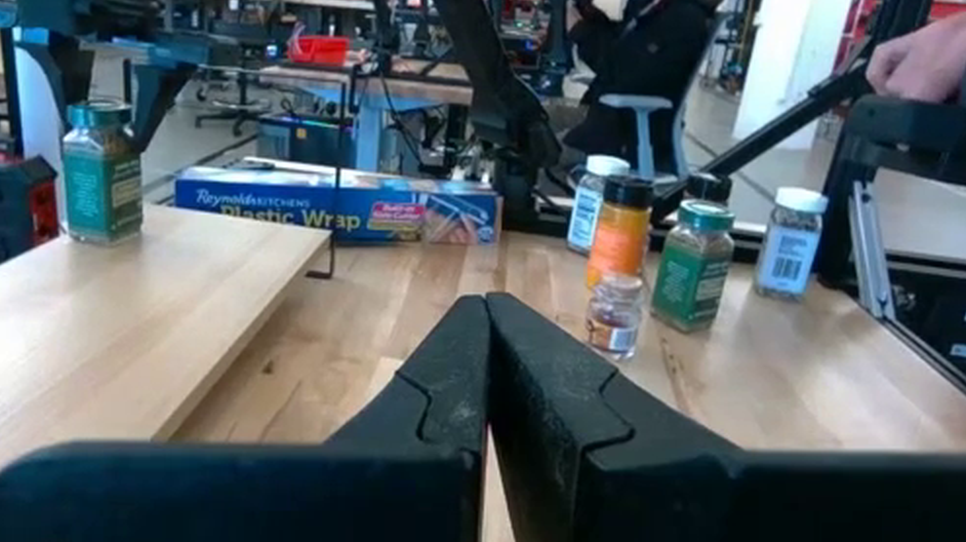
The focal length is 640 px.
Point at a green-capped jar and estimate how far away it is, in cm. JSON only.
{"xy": [96, 147], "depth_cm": 46.6}
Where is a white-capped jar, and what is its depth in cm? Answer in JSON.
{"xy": [795, 227], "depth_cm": 61.4}
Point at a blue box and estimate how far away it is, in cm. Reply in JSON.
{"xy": [391, 207], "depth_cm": 68.0}
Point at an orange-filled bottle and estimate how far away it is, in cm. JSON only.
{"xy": [621, 234], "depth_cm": 58.8}
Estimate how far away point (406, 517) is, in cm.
3.5
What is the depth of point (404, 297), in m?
0.56
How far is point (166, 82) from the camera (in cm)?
46.0
